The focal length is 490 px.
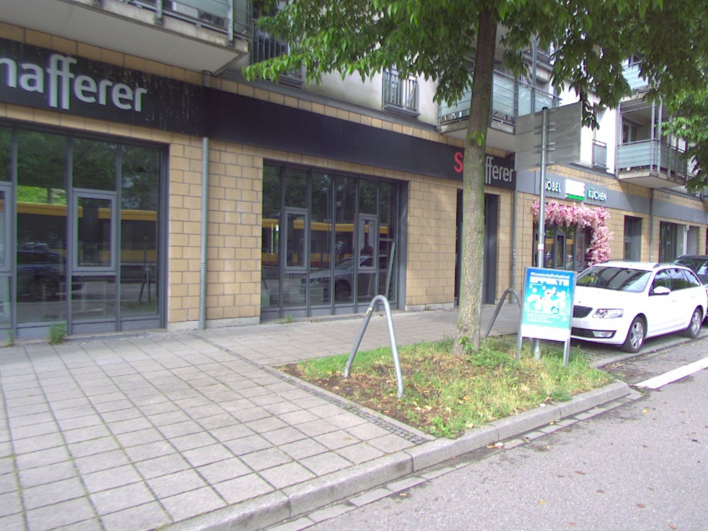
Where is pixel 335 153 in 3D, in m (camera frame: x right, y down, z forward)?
(-0.36, -2.15, 9.85)

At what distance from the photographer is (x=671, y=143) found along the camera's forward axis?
67.0 feet

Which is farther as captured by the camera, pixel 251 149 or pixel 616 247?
pixel 616 247

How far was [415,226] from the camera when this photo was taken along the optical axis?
11.4 meters

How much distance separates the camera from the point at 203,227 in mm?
8338

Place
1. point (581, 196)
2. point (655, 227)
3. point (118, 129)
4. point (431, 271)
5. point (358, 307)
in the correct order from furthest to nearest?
point (655, 227) → point (581, 196) → point (431, 271) → point (358, 307) → point (118, 129)

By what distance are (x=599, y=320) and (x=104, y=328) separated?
7.95 meters

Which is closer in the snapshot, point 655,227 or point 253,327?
point 253,327

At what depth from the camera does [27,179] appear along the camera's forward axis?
14552 millimetres

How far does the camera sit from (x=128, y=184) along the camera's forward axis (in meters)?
15.7

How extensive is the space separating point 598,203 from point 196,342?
1451 centimetres

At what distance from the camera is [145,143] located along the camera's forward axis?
829 cm

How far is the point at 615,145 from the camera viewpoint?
17.4 metres

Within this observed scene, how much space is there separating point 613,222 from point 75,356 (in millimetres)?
16977

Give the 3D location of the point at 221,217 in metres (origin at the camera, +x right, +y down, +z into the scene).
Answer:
(-2.28, -0.80, 8.67)

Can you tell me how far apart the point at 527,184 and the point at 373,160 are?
19.1 ft

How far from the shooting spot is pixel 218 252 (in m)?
8.63

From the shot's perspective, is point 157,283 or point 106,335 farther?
point 157,283

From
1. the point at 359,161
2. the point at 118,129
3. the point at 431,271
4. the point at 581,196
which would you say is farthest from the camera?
the point at 581,196

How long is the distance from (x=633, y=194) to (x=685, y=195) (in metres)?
5.42

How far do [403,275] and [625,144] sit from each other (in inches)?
444

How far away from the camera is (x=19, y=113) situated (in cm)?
698

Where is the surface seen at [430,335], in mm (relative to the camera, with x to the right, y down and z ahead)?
(1311, 1155, 8310)
